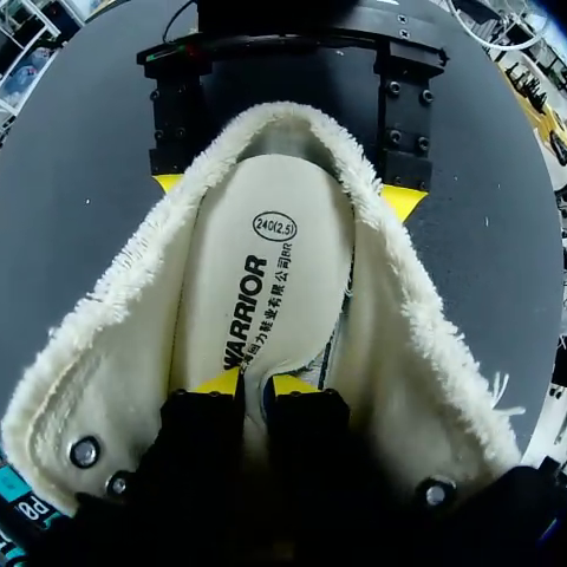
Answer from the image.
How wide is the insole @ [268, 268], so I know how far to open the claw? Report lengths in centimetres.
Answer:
6.4 cm
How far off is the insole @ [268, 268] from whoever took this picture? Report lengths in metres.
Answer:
0.098 m
